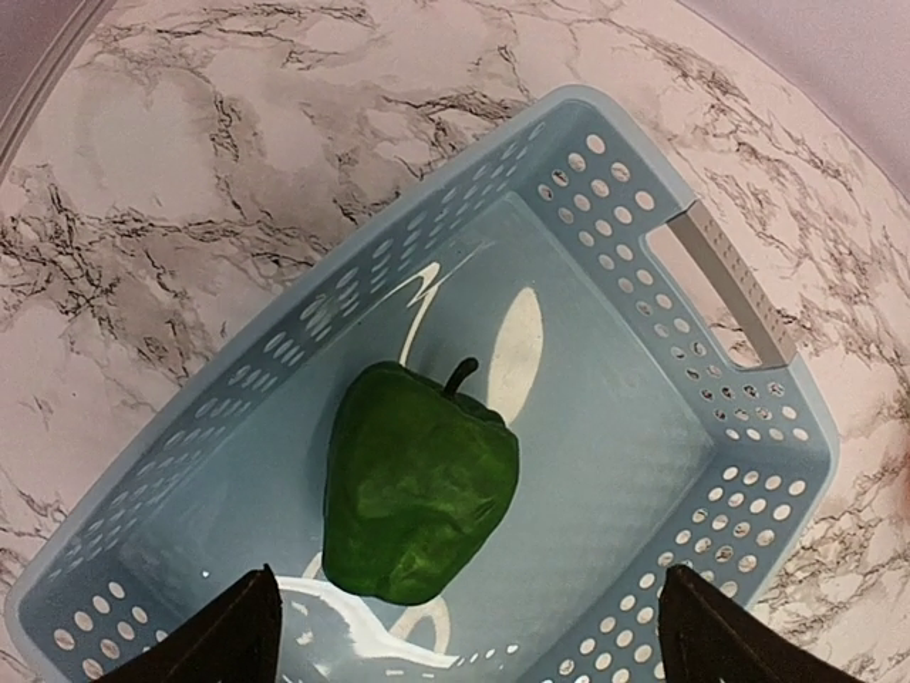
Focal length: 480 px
Tell me if the green toy pepper at [421, 483] is wider than 1 inch.
yep

For this photo, is the green toy pepper at [421, 483] or the blue-grey slotted plastic basket at [668, 454] closer to the camera?
the green toy pepper

